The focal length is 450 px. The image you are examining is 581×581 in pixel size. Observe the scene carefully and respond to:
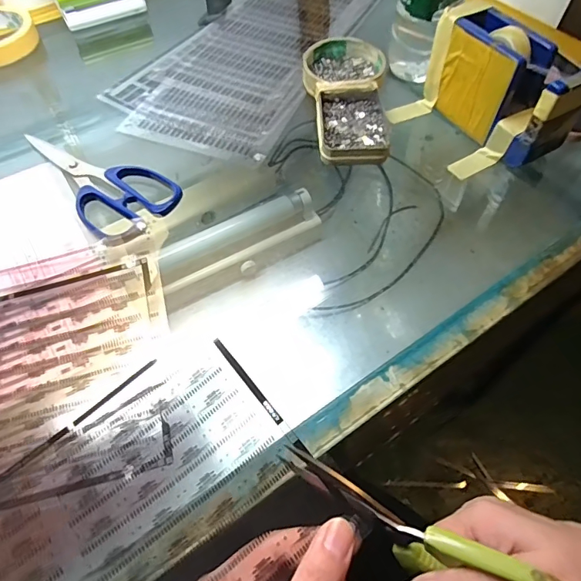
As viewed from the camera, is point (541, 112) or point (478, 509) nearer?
point (478, 509)

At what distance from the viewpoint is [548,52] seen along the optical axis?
358 millimetres

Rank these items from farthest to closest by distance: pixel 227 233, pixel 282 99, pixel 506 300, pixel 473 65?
1. pixel 227 233
2. pixel 282 99
3. pixel 473 65
4. pixel 506 300

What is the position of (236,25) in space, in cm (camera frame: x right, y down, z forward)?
(-6.6, -32.0, 53.9)

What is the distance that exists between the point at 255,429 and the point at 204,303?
270mm

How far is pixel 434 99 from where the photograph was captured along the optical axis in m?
0.44

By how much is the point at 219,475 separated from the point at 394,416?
88.6cm

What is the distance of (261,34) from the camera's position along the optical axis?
528 mm

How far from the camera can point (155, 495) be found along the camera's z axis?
247 millimetres

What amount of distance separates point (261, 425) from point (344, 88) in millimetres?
336

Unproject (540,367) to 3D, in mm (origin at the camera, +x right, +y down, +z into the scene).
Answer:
(579, 179, 1034)

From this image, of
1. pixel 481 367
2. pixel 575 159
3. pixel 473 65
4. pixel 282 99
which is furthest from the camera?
pixel 481 367

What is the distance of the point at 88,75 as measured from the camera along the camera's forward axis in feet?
2.21

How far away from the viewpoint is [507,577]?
19.8cm

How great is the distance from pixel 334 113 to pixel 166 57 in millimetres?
213

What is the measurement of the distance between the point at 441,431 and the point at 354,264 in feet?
2.58

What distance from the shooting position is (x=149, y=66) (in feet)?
1.60

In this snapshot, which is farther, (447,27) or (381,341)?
(381,341)

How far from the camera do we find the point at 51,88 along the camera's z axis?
2.142 ft

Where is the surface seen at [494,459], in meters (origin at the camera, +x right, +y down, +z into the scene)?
(0.513, 0.425, 1.122)

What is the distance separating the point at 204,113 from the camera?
44.5cm

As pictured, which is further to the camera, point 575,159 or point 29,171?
point 575,159

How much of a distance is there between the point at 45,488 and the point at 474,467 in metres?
0.99
